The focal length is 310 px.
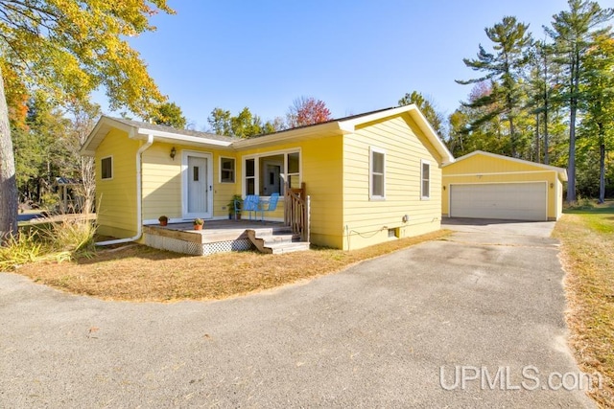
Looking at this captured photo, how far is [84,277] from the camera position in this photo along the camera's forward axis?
5.07m

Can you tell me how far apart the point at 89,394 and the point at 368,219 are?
6.92m

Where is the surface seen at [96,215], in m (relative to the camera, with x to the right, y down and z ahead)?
(-6.17, 0.31, 9.06)

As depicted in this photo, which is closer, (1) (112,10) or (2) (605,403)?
(2) (605,403)

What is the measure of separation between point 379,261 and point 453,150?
1195 inches

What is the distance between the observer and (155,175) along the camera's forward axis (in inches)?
322

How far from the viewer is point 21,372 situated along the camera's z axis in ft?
7.79

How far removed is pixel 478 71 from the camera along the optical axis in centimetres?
2627

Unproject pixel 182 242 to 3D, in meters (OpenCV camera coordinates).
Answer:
(-2.76, 0.85, 6.87)

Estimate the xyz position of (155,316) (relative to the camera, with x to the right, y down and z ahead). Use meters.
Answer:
(-1.72, 1.27, 3.51)

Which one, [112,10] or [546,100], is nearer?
[112,10]

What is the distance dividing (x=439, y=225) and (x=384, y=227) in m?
4.59

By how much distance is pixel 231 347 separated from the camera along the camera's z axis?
2.80m

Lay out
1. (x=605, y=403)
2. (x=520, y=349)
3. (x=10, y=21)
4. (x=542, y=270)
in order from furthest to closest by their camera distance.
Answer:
1. (x=10, y=21)
2. (x=542, y=270)
3. (x=520, y=349)
4. (x=605, y=403)

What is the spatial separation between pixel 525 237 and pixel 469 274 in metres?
6.23

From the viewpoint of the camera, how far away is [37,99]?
11.3 m

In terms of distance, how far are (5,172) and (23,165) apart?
24.7 m

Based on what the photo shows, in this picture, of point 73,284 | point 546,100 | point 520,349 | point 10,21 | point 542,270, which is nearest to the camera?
point 520,349

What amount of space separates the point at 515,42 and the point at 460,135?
856 cm

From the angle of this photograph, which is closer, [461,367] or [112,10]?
[461,367]

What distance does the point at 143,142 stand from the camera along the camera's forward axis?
7.84m

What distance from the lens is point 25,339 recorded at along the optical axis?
2.94 metres

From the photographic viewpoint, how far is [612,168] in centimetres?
2869
